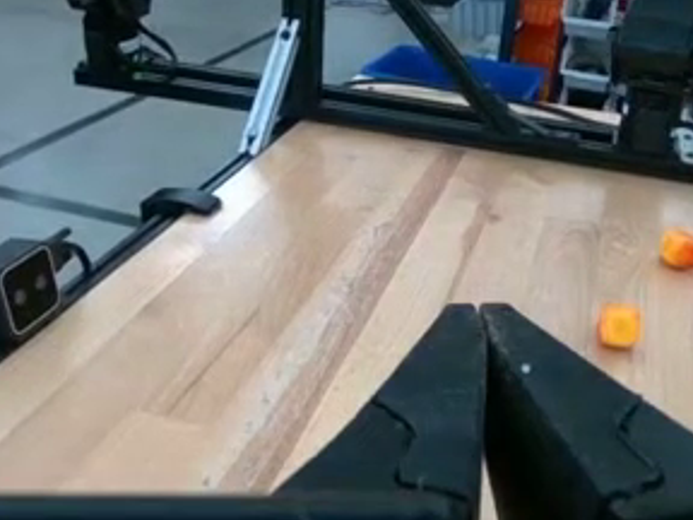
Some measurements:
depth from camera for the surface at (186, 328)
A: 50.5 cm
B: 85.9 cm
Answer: A
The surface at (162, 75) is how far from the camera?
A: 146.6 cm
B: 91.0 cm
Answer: B
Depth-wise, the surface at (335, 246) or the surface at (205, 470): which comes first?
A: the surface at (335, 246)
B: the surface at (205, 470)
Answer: B
